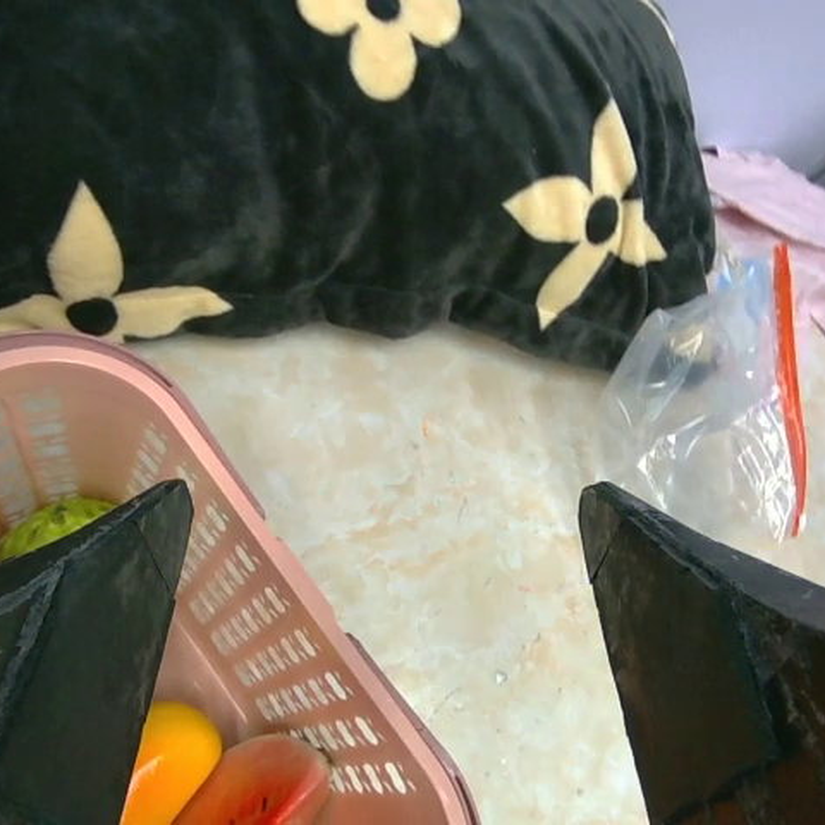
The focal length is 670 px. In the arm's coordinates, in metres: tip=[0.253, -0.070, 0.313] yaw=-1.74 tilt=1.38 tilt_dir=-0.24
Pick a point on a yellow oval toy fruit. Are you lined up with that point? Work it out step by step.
Yellow oval toy fruit: pixel (179, 743)
Spot straight below the gripper: (228, 665)
Offset right in the picture ≈ -0.023 m
Offset up in the picture ≈ -0.040 m
Picture right, in the arm's axes = (cos(yaw), sin(yaw)) = (cos(-1.74), sin(-1.74)) = (-0.168, -0.986)
Picture up, in the arm's axes = (-sin(yaw), cos(yaw)) = (0.986, -0.168)
Move = offset right × picture right + offset up × picture up = -0.023 × (-0.168, -0.986) + (-0.040) × (0.986, -0.168) = (-0.036, 0.029) m
Goal = tip + move = (0.253, -0.070) + (-0.036, 0.029) = (0.217, -0.041) m
Distance to move = √((-0.036)² + 0.029²) = 0.046 m
Lined up (within 0.02 m)? 0.046 ≥ 0.02, so no
